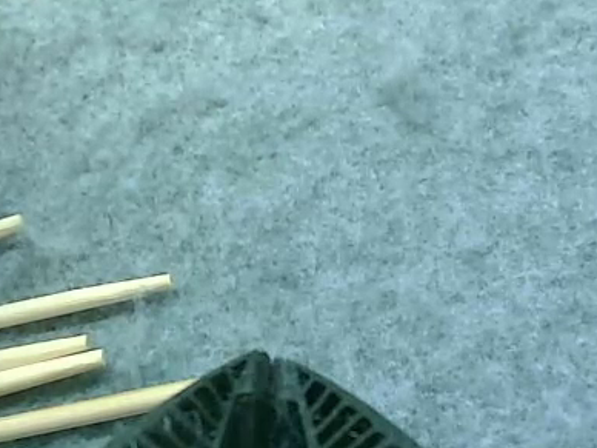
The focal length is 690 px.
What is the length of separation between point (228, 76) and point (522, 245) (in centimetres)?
9.7

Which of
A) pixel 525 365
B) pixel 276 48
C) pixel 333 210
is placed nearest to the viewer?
pixel 525 365

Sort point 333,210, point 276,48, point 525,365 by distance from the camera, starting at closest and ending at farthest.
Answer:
point 525,365
point 333,210
point 276,48

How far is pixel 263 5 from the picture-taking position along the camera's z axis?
0.715 feet

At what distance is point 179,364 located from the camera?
169 mm

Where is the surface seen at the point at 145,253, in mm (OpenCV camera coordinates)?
(-40, 8, 183)

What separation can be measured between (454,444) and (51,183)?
0.126 meters

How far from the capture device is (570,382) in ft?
0.529

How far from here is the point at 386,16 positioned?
213mm

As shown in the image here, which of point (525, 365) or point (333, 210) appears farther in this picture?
point (333, 210)

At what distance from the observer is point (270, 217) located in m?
0.185

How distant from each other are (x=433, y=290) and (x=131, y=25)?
0.406 ft

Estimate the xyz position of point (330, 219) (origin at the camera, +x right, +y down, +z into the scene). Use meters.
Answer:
(0.008, -0.001, 0.184)

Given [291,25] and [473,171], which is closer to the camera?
[473,171]

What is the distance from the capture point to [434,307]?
17.2 cm

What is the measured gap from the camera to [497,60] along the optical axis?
0.203 meters

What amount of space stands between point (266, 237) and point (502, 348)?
6.6cm

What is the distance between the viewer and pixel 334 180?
0.620ft

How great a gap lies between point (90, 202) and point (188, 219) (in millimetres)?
28

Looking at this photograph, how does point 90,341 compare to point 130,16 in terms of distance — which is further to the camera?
point 130,16

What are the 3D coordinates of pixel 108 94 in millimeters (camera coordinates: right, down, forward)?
(-56, -38, 206)

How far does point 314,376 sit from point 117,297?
0.074 metres

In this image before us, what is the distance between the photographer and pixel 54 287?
0.592ft
